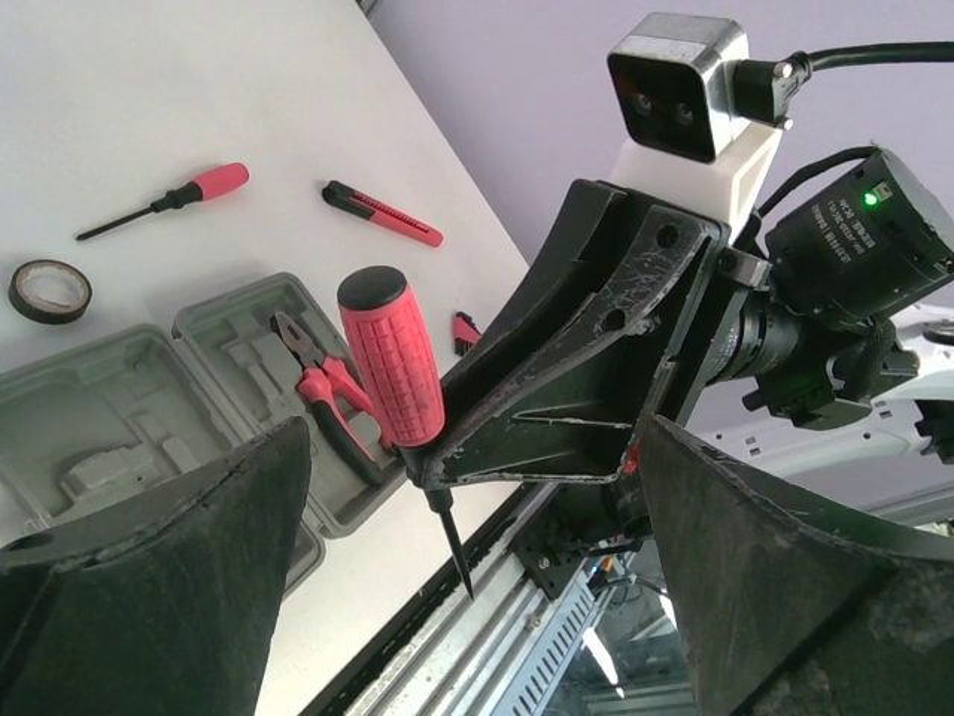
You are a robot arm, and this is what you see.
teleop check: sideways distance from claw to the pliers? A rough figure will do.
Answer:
left by 12 centimeters
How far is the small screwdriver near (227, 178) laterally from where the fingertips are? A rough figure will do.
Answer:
left by 21 centimeters
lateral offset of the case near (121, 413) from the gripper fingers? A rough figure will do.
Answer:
left by 23 centimeters
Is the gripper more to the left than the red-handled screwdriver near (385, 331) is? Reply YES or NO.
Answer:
NO
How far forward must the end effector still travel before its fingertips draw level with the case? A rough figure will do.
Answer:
approximately 13 centimeters
